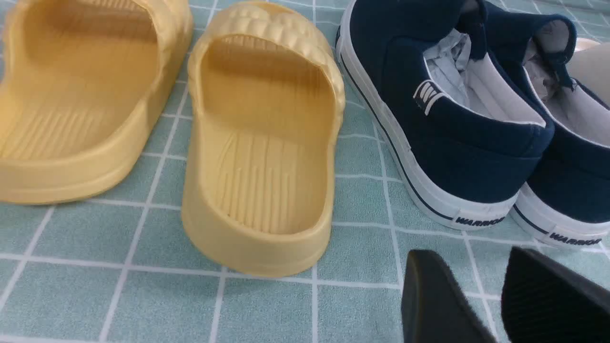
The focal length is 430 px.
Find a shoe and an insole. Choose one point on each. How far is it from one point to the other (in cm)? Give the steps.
Shoe: at (467, 134), depth ≈ 23.2 cm
Insole: at (268, 93), depth ≈ 30.8 cm
Difference in the image plane ≈ 12.0 cm
Depth difference = 30.8 - 23.2 = 7.6 cm
Straight-line distance = √(difference in the image plane² + depth difference²) = √(12.0² + 7.6²) = 14.2 cm
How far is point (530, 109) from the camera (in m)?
0.245
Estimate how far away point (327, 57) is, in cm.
27.6
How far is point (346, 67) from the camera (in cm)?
36.2
